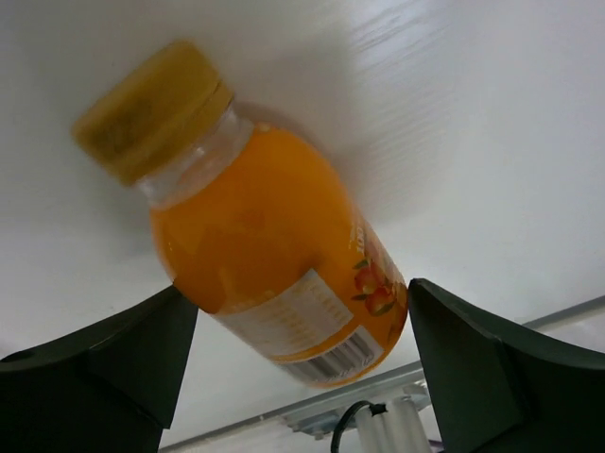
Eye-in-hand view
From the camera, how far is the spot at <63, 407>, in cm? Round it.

7 cm.

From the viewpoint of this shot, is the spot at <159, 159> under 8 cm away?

No.

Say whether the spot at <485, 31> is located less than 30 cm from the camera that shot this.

Yes.

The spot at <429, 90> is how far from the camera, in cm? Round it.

13 cm.

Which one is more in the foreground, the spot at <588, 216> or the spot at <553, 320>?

The spot at <588, 216>.

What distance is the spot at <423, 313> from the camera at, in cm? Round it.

13 cm.

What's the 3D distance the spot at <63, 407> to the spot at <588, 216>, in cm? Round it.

25 cm.

